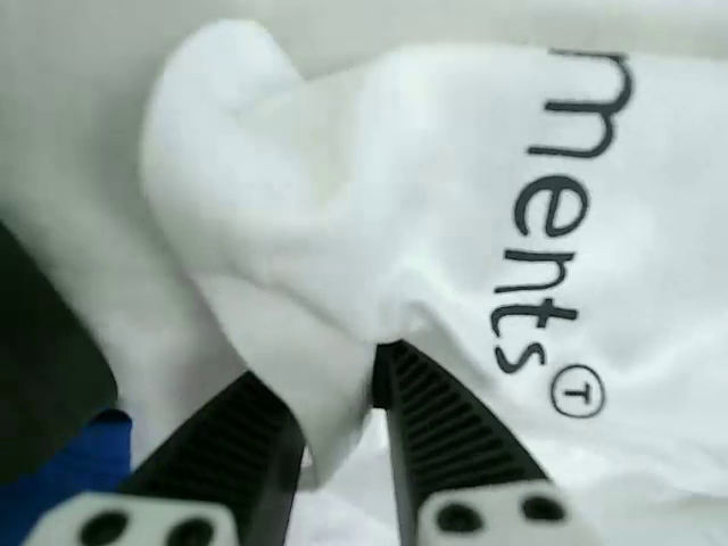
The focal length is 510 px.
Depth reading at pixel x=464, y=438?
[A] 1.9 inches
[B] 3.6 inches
B

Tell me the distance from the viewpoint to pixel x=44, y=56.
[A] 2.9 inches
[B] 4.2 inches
A

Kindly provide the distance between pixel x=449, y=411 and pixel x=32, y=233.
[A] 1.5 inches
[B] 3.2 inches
B

